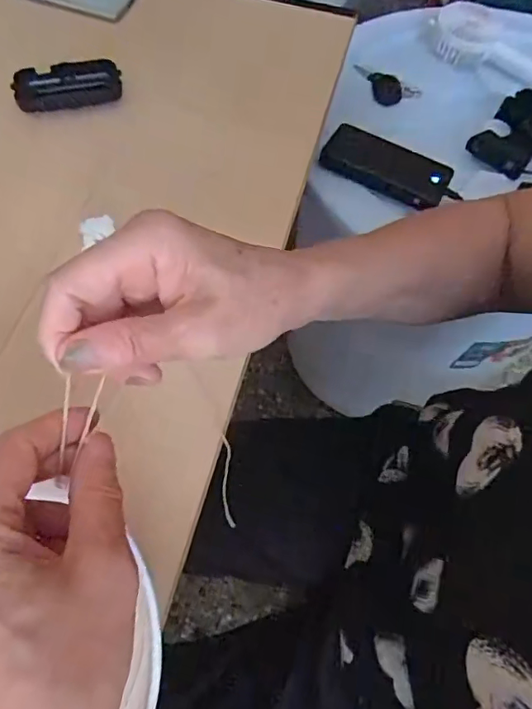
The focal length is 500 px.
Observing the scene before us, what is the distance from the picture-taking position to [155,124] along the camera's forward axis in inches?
28.91

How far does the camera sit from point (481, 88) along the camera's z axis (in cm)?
76.7

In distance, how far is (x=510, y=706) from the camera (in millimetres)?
225

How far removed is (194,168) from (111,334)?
0.686 meters

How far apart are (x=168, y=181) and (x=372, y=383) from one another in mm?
486

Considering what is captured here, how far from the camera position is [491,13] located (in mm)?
793

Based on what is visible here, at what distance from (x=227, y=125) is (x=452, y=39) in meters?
0.360

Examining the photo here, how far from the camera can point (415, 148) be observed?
689 mm

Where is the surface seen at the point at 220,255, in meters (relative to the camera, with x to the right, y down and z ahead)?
(-0.021, -0.044, 0.218)

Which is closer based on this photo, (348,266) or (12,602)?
(12,602)

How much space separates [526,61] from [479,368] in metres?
0.470

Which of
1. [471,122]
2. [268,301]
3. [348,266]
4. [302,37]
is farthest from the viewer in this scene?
[471,122]

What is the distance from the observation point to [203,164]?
816mm

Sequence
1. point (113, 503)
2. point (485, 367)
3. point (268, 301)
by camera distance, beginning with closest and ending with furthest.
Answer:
1. point (113, 503)
2. point (268, 301)
3. point (485, 367)

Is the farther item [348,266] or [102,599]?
[348,266]

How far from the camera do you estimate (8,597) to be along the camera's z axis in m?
0.152

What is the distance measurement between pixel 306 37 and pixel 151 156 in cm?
28.6

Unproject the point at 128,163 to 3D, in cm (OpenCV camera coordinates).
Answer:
(-22.6, -31.2, 78.2)

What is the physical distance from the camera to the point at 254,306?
222 millimetres

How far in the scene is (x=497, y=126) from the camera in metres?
0.708

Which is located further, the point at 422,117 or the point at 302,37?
the point at 422,117

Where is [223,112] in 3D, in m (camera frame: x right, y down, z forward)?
(-0.068, -0.367, 0.741)

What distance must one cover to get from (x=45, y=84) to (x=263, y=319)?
455mm
